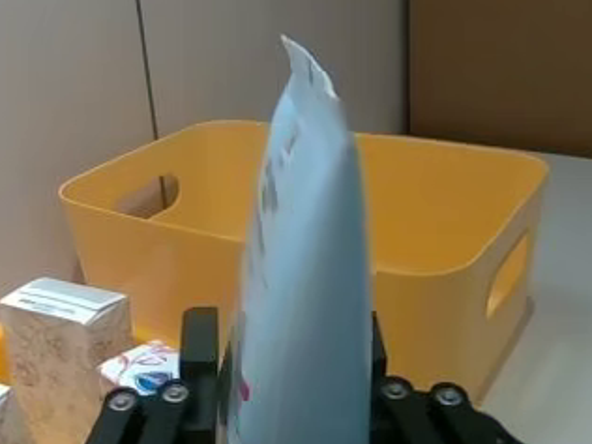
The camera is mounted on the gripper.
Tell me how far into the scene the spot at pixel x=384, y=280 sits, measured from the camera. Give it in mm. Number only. 376
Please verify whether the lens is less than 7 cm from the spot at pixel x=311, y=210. nope
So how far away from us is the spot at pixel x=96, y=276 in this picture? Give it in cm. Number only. 50.7
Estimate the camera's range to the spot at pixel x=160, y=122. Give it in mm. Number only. 607
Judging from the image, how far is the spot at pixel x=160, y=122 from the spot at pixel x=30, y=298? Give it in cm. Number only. 25.5
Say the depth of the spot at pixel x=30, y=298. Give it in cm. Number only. 38.5
